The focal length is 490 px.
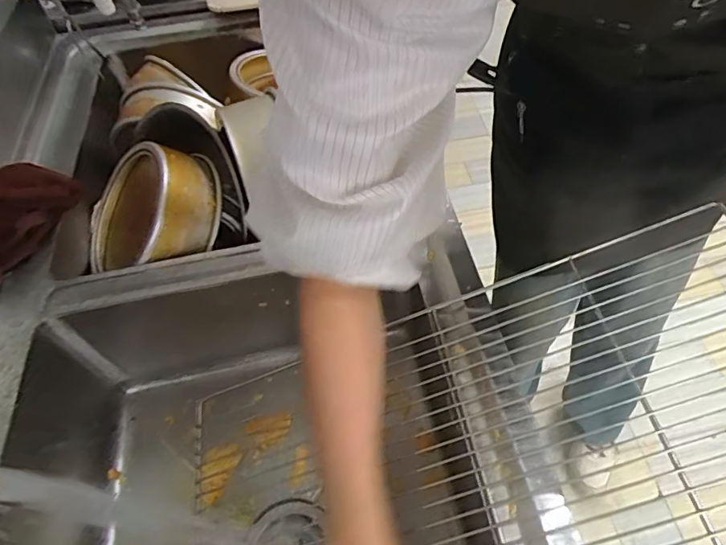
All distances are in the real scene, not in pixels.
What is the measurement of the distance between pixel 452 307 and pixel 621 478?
0.226 meters

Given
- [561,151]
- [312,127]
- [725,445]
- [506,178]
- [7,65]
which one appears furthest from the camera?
[7,65]

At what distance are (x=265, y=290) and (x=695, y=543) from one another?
18.99 inches

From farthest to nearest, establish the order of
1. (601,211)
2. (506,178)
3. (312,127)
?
(506,178), (601,211), (312,127)

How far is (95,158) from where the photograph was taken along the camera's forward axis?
751 mm

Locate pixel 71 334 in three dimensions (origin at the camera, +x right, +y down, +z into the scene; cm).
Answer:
(-33.0, 7.1, 60.8)

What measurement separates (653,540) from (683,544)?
2.0 centimetres

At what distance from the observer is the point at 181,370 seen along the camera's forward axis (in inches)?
27.60

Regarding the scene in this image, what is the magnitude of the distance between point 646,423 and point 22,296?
651 mm

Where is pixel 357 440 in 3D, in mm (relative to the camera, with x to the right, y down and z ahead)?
(-2, 125, 372)

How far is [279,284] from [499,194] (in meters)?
0.320

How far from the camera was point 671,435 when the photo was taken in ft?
1.229

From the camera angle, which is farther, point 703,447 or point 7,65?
point 7,65

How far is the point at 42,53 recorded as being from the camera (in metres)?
0.889

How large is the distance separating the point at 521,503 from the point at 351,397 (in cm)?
17.4

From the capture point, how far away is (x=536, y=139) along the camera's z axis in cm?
51.8

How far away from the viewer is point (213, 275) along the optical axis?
0.577m

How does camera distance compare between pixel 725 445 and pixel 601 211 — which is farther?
pixel 601 211

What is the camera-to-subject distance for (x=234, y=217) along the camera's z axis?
26.46 inches

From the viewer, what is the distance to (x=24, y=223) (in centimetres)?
61.6

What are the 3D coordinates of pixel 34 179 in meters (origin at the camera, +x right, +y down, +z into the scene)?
(-0.387, -0.111, 0.635)

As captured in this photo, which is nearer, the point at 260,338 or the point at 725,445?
the point at 725,445

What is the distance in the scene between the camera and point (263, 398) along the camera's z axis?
691mm
